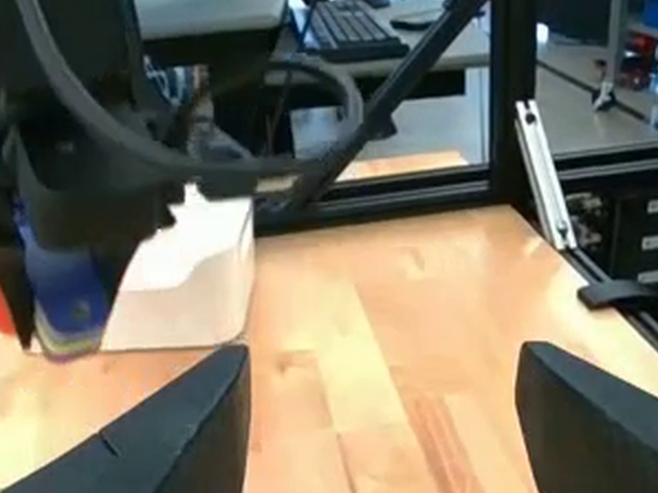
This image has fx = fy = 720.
The estimated depth of the point at 628,450 from the camera is 75 mm.
The picture puts the point at 469,82 at a depth of 1056 mm.
The Euclidean distance from the point at 469,82 to the point at 628,450 measures 1031 mm.
The range offset of the point at 214,335 beyond the point at 403,399 is 70 mm.
